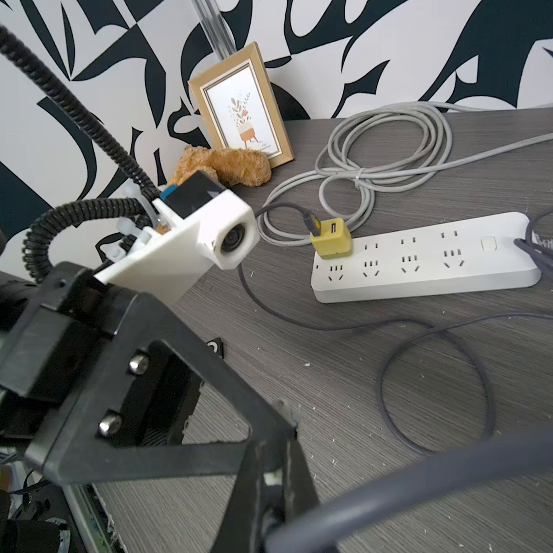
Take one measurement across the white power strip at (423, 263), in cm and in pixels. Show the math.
Physical span ≈ 7.6 cm
Endpoints: (419, 227), (427, 295)
Span in the image = sqrt((427 - 419)^2 + (295 - 227)^2) = 68 px
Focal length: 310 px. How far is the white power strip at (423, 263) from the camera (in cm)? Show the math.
Distance = focal length * physical span / span in the image = 310 * 7.6 / 68 = 34.6 cm
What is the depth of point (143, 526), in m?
0.336
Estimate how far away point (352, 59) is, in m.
0.551
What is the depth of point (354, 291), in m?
0.360
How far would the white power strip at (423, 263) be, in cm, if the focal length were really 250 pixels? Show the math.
Distance = focal length * physical span / span in the image = 250 * 7.6 / 68 = 27.9 cm
